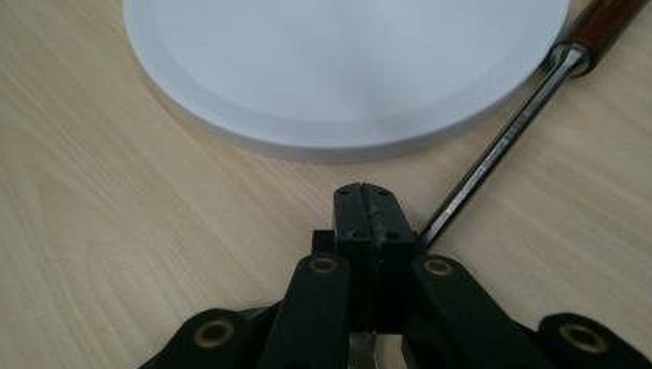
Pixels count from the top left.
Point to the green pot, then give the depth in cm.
Green pot not found
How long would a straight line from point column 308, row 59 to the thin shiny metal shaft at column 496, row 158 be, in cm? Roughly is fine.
8
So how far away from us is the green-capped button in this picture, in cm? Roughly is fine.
Not visible
